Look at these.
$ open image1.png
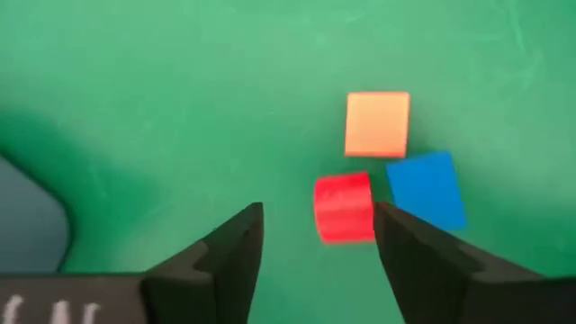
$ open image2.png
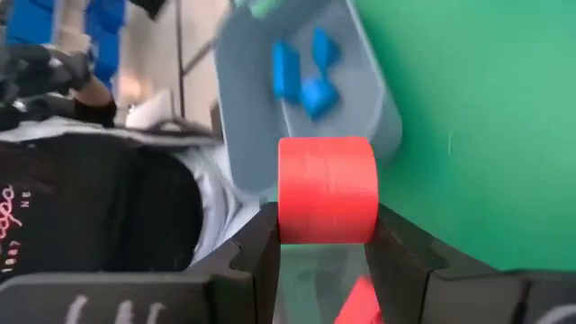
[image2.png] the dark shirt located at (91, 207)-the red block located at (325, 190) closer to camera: red block
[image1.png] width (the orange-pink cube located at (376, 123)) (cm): 3.0
